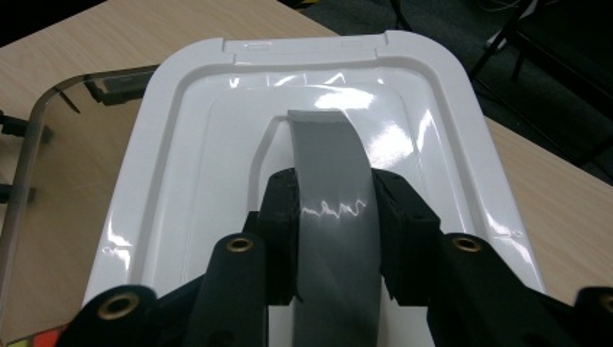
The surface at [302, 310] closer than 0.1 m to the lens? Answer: Yes.
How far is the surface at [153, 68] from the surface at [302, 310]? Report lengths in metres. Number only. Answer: 0.252
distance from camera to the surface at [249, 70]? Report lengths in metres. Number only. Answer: 0.175
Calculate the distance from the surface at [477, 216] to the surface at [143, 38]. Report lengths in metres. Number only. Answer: 0.520
